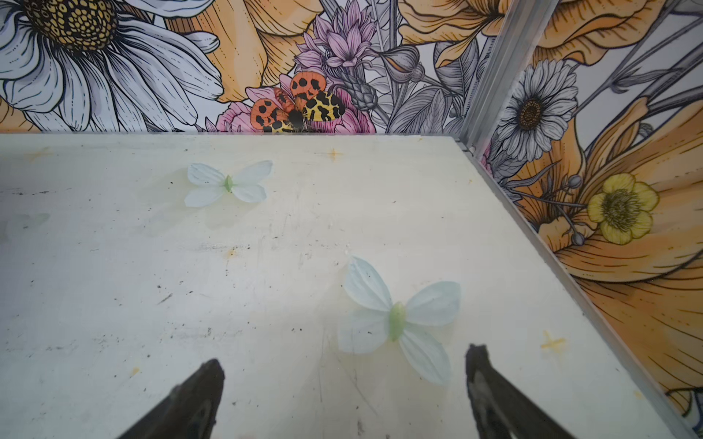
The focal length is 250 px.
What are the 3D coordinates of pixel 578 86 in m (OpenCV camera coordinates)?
(0.269, -0.156, 0.284)

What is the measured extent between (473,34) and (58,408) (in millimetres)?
553

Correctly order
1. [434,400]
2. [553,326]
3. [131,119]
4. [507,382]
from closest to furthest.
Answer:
[507,382]
[434,400]
[553,326]
[131,119]

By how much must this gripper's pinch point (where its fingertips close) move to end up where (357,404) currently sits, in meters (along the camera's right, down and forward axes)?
(0.009, 0.056, 0.067)

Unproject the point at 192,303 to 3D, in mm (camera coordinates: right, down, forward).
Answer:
(-123, 55, 199)

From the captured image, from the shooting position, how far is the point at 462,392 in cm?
16.9

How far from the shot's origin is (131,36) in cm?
31.5

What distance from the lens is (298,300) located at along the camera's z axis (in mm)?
206

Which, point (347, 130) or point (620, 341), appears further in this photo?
point (347, 130)

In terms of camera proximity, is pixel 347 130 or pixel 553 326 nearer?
pixel 553 326

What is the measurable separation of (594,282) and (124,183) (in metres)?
0.547

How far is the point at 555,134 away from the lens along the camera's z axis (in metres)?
0.313

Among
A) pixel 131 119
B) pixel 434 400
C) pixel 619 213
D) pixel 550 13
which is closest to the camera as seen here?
pixel 434 400

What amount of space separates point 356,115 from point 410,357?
35.9cm

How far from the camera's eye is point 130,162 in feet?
1.029

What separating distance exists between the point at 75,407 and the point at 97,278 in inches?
3.80

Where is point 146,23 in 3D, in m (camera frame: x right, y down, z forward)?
(-0.247, -0.242, 0.307)

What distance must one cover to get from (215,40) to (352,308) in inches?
14.47

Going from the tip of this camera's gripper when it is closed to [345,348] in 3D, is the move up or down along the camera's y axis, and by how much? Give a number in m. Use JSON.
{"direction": "down", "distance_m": 0.031}

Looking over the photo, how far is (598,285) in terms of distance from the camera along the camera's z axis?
0.890ft

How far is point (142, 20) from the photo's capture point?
0.305 meters

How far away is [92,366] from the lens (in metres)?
0.166

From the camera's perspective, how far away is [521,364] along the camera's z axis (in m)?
0.184

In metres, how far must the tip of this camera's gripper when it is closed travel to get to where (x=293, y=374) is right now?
0.093

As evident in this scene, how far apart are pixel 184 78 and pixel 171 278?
29.2cm

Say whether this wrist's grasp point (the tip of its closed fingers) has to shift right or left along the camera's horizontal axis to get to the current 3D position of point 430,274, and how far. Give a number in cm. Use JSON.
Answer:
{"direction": "right", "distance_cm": 8.1}

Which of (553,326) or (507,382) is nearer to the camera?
(507,382)
